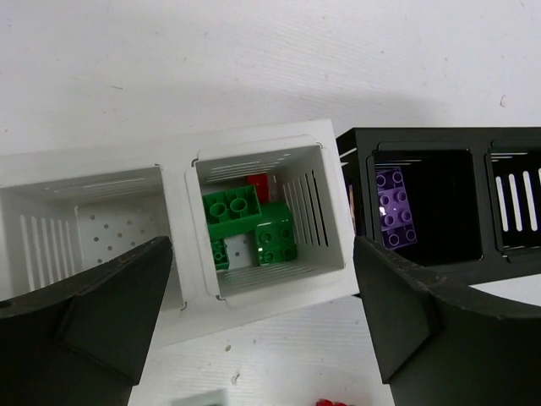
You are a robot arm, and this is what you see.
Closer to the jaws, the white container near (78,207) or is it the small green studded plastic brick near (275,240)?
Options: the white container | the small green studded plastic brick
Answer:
the small green studded plastic brick
